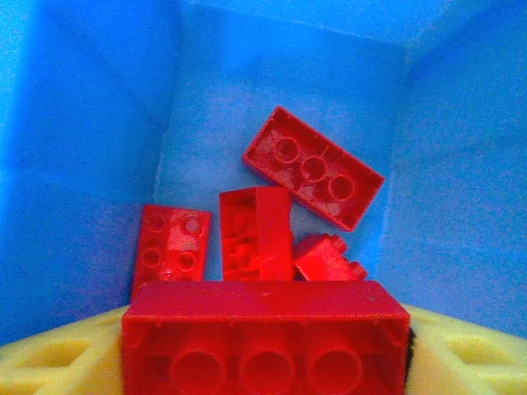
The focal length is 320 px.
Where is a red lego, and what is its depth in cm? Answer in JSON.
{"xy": [242, 337], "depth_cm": 6.5}
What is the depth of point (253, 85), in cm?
17.8
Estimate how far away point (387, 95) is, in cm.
18.2
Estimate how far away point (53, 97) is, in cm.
7.5
